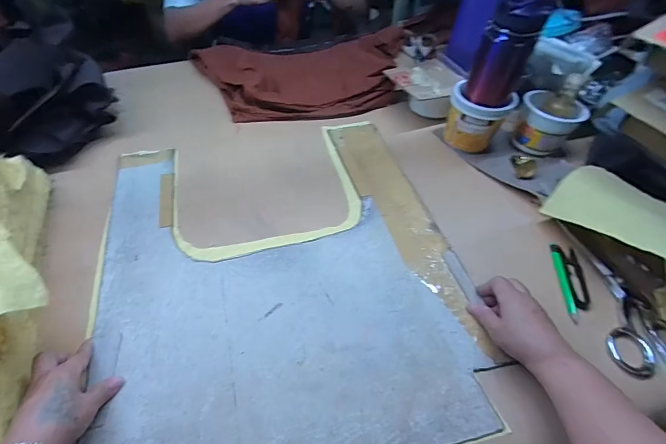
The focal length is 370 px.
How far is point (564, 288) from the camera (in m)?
0.45
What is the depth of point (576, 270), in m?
0.47
